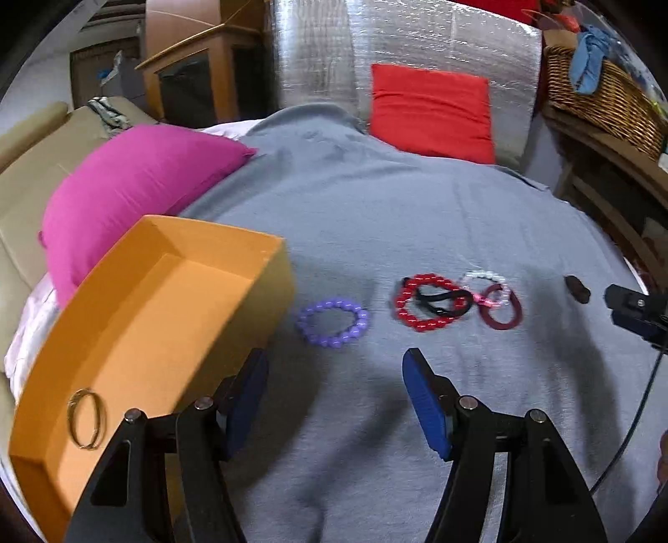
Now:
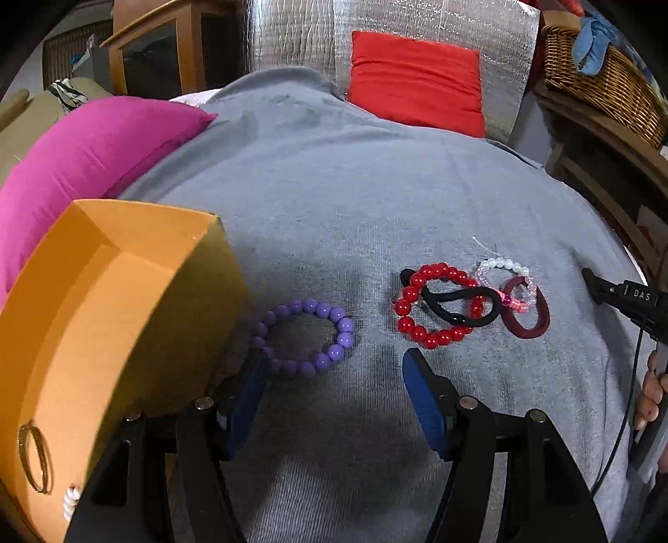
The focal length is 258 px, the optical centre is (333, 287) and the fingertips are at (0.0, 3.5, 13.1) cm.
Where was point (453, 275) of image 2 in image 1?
[440, 282]
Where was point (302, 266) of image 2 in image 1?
[332, 276]
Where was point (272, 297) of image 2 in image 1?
[309, 297]
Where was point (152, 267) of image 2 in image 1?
[221, 273]
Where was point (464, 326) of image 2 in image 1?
[446, 317]
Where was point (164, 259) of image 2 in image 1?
[232, 268]
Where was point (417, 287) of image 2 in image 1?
[411, 289]
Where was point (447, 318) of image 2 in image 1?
[434, 311]
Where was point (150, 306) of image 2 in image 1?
[230, 306]
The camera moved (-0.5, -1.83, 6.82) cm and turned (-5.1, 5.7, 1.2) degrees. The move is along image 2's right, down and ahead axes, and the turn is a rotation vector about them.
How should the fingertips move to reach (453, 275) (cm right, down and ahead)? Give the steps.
Match in image 1: (440, 282)
Lens distortion: small
Without the rotation = (440, 282) rotated by (5.1, -5.7, -1.2) degrees = (411, 258)
Disparity in x = 411 - 453 = -42 px
Pixels from centre = 411 - 333 = 78 px
Depth = (focal length × move right - pixels from centre × move ahead) / disparity = (258 × (-0.5) - 78 × 6.82) / (-42) = (-129 - 531.96) / (-42) = -660.96 / (-42) = 15.7 cm
Right of the camera ≈ 7.9 cm
Down from the camera ≈ -0.8 cm
Offset = (right, down, depth) - fingertips = (7.9, -0.8, 15.7) - (0.0, 3.5, 13.1) = (7.9, -4.3, 2.6) cm
Would closing now pinch that exact spot? no
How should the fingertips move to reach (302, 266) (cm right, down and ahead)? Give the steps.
Match in image 1: (332, 276)
Lens distortion: small
Without the rotation = (332, 276) rotated by (5.1, -5.7, -1.2) degrees = (306, 253)
Disparity in y = 253 - 266 = -13 px
Pixels from centre = 253 - 287 = -34 px
Depth = (focal length × move down - pixels from centre × move ahead) / disparity = (258 × (-1.83) - (-34) × 6.82) / (-13) = (-472.14 - (-231.88)) / (-13) = -240.26 / (-13) = 18.5 cm
Right of the camera = (x - centre x) × depth / focal length = (302 - 333) × 18.5 / 258 = -2.2 cm
Down from the camera = (y - centre y) × depth / focal length = (266 - 287) × 18.5 / 258 = -1.5 cm
Offset = (right, down, depth) - fingertips = (-2.2, -1.5, 18.5) - (0.0, 3.5, 13.1) = (-2.2, -5.0, 5.4) cm
Would closing now pinch that exact spot? no
